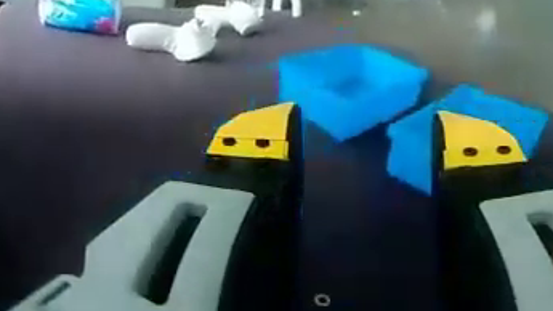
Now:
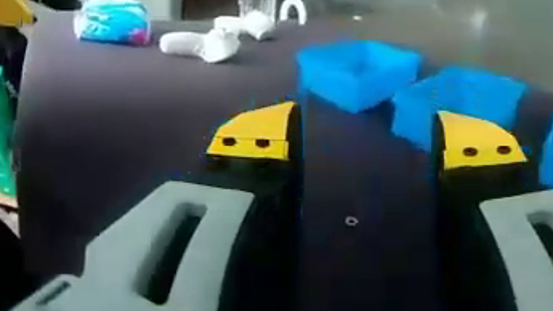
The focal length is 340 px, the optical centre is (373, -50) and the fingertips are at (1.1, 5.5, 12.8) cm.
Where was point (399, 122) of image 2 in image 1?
[396, 157]
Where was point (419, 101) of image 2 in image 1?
[418, 133]
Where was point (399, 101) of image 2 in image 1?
[396, 136]
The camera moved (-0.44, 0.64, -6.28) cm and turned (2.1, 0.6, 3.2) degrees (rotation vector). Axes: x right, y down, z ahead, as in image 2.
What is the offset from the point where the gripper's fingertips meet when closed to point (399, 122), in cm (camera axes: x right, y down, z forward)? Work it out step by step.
In image 1: (396, 157)
Lens distortion: too large to triangulate
Estimated depth: about 34.9 cm
Right of the camera: about 2.9 cm
Down from the camera: about 19.5 cm
From the fingertips = (right, down, depth) - fingertips = (2.9, 19.5, 34.9) - (1.1, 5.5, 12.8) = (1.8, 14.0, 22.1) cm
Between the fingers? no
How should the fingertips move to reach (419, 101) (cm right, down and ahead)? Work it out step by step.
In image 1: (418, 133)
Lens distortion: too large to triangulate
Estimated depth: about 33.6 cm
Right of the camera: about 4.8 cm
Down from the camera: about 16.2 cm
From the fingertips = (right, down, depth) - fingertips = (4.8, 16.2, 33.6) - (1.1, 5.5, 12.8) = (3.7, 10.7, 20.8) cm
Between the fingers? no
